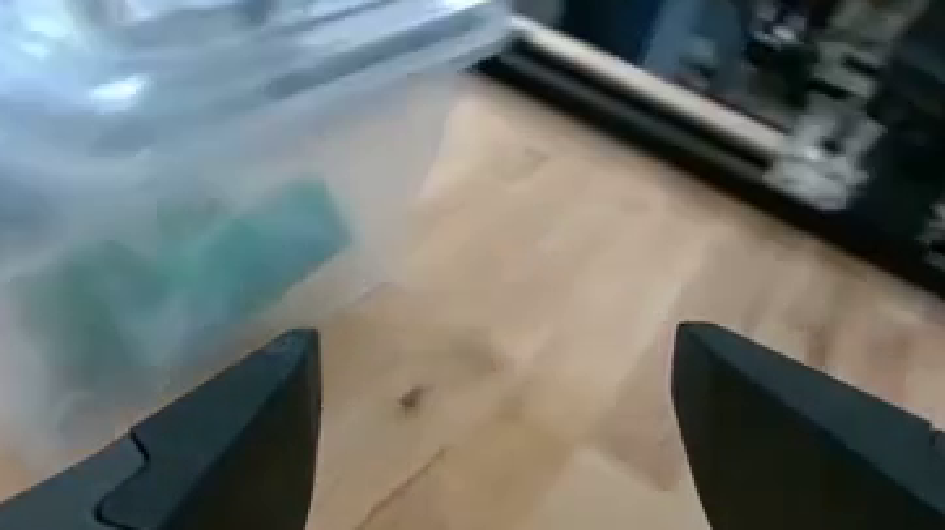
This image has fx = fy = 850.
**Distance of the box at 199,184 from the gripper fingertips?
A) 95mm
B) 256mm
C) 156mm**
C

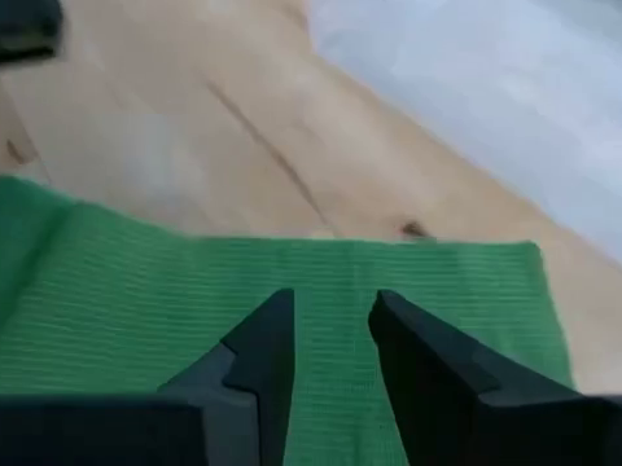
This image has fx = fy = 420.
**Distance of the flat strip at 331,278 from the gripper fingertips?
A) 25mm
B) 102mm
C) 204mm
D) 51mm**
D

